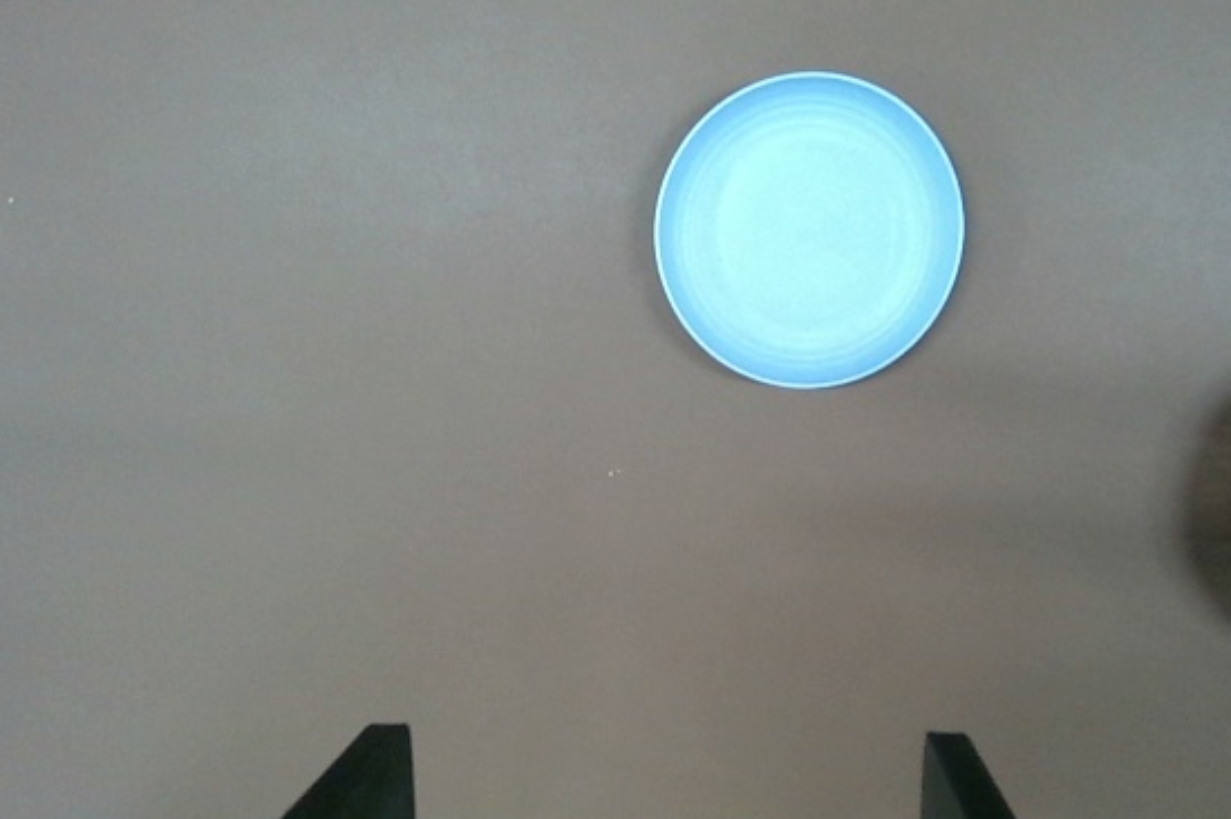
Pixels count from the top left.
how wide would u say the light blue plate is Approx. 19.7 cm.
